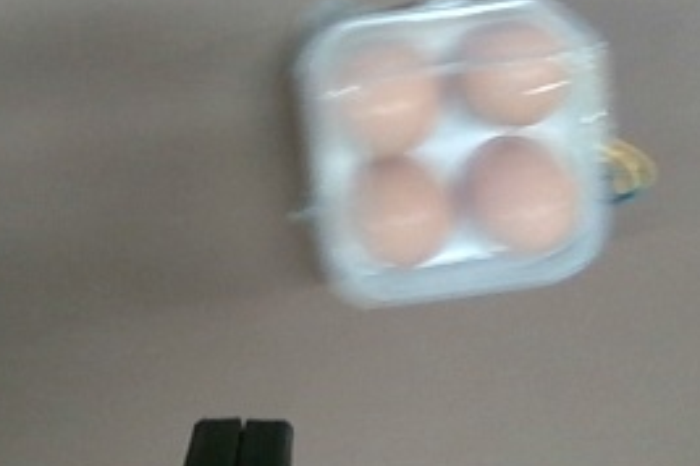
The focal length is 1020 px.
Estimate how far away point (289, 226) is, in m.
0.408
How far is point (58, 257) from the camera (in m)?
0.402
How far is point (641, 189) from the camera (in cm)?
41.9
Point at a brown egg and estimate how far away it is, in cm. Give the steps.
Position in the image: (523, 195)
Endpoints: (523, 137), (523, 252)
Apparent size = 252 − 137 = 115 px
Real size ≈ 4.2 cm
Depth = focal length × real size / apparent size = 1020 × 4.2 / 115 = 37.3 cm
